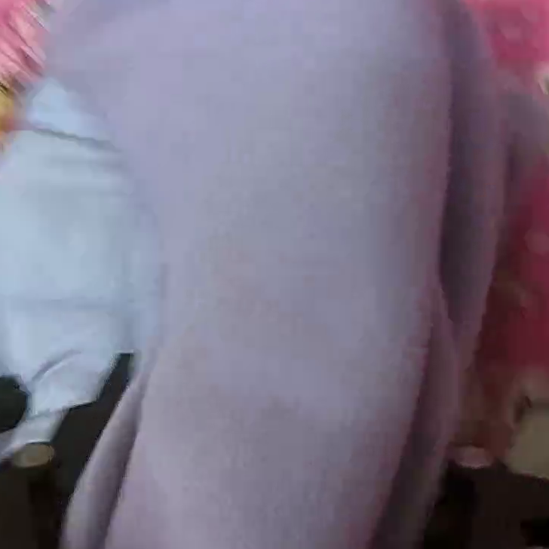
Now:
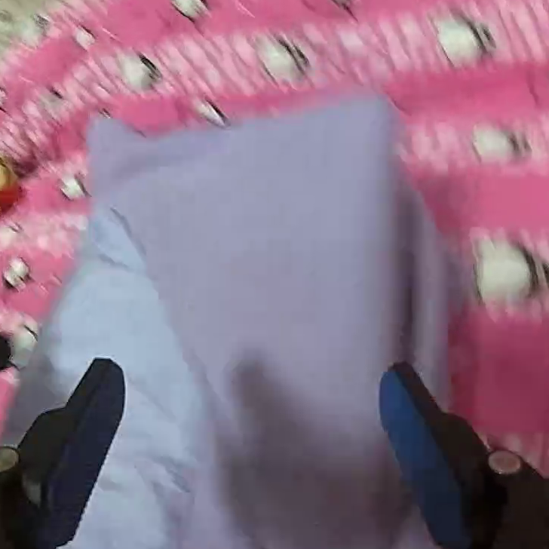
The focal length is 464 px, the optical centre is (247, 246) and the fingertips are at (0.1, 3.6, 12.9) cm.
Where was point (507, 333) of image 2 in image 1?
out of view
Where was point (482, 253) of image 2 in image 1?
out of view
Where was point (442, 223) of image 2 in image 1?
[497, 53]
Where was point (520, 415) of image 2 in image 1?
out of view
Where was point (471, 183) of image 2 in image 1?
[528, 4]
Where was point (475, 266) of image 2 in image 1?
out of view
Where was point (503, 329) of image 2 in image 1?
out of view
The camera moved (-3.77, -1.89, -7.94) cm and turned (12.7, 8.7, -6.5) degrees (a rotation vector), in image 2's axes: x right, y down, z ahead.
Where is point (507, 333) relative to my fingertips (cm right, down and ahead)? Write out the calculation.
Match in image 1: out of view, so can't triangulate
Depth ≈ 22.2 cm
Right of the camera ≈ 14.3 cm
Down from the camera ≈ 4.8 cm
From the fingertips = (right, down, depth) - fingertips = (14.3, 4.8, 22.2) - (0.1, 3.6, 12.9) = (14.2, 1.2, 9.3) cm
Between the fingers? no
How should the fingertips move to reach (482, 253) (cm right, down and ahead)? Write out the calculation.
Match in image 1: out of view, so can't triangulate
Depth ≈ 26.6 cm
Right of the camera ≈ 14.9 cm
Down from the camera ≈ 0.4 cm
From the fingertips = (right, down, depth) - fingertips = (14.9, 0.4, 26.6) - (0.1, 3.6, 12.9) = (14.8, -3.2, 13.7) cm
Between the fingers? no
